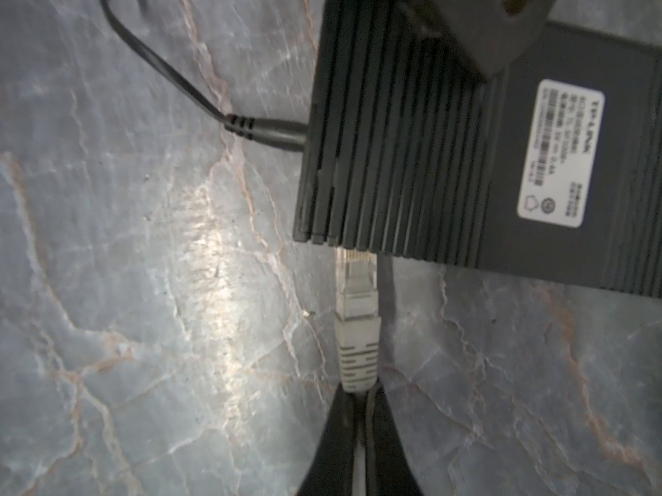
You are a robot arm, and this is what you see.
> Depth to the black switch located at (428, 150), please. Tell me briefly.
I'd say 7.4 cm.
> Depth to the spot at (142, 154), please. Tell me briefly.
I'd say 10.0 cm.
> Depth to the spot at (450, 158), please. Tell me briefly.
I'd say 7.4 cm.
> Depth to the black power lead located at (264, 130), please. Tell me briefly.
I'd say 9.6 cm.
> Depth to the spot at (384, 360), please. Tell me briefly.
I'd say 10.4 cm.
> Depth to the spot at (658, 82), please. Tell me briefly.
I'd say 7.1 cm.
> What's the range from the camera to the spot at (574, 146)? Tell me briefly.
Roughly 7.3 cm from the viewpoint.
